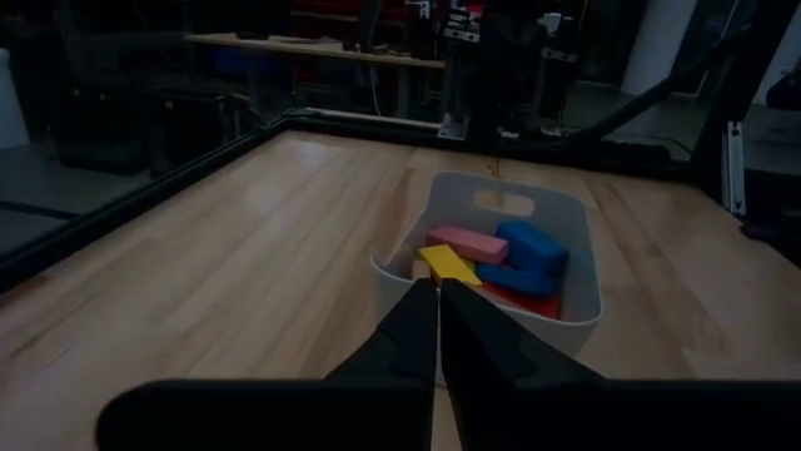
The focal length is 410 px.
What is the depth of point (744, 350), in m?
0.325
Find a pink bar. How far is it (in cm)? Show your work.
Pixel: (482, 248)
Endpoints: (428, 235), (506, 254)
Apparent size = √((506 − 428)² + (254 − 235)²) = 80 px
Real size ≈ 7.1 cm
Depth = focal length × real size ÷ apparent size = 410 × 7.1 ÷ 80 = 36.4 cm
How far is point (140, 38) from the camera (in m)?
3.054
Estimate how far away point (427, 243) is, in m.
0.371
